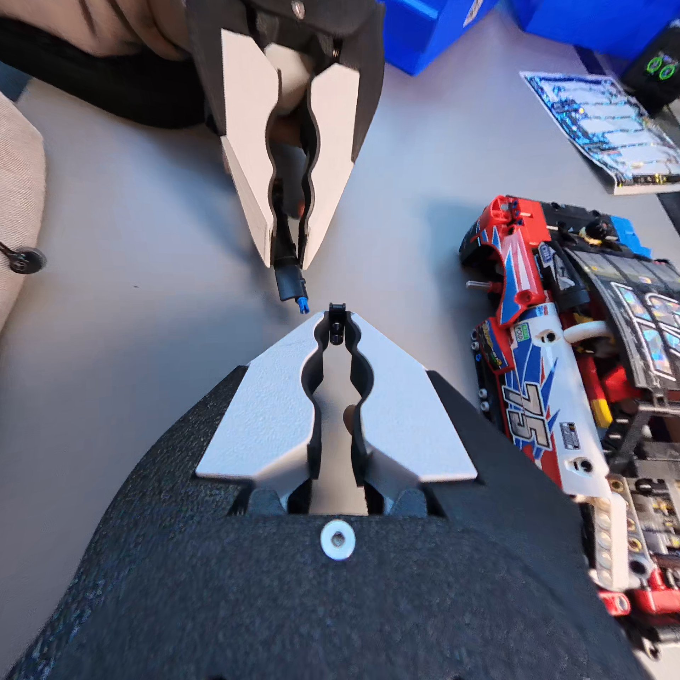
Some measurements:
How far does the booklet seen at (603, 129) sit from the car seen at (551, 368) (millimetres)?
370 millimetres

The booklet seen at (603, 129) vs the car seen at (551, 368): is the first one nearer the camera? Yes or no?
No

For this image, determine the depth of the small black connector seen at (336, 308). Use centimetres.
14.0 centimetres

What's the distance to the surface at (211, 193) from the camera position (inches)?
8.0 inches

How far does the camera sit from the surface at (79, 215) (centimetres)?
18.0 centimetres

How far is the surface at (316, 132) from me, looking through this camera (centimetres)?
14.7 centimetres

